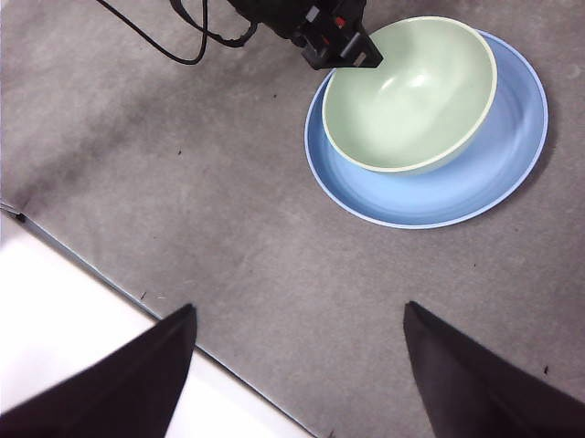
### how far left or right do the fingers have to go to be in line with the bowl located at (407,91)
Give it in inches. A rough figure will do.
Right by 4 in.

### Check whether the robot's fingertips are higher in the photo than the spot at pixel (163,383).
Yep.

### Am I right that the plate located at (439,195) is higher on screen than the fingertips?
Yep.

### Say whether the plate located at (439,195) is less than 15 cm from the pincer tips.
Nope.

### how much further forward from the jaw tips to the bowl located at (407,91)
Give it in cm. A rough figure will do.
29 cm.

